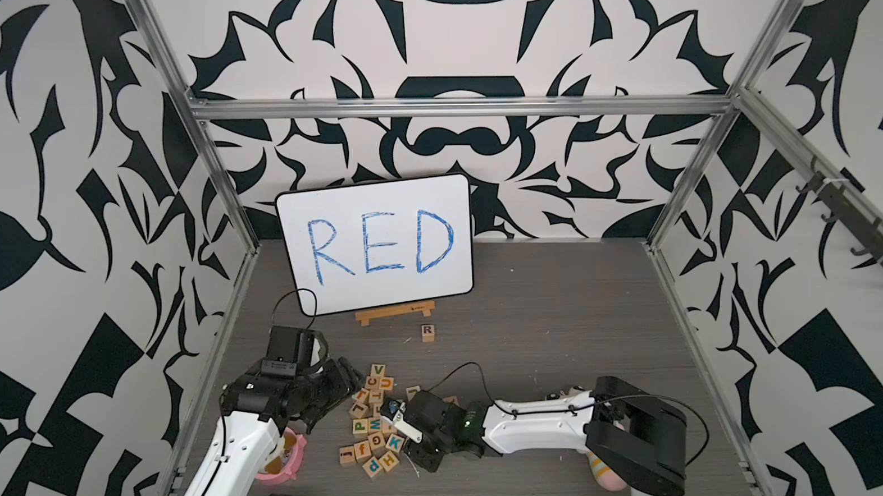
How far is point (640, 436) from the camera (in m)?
0.509
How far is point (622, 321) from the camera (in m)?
1.082
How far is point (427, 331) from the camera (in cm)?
101.0
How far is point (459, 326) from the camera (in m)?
1.055
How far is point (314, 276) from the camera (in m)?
0.959
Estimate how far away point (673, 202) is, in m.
1.151
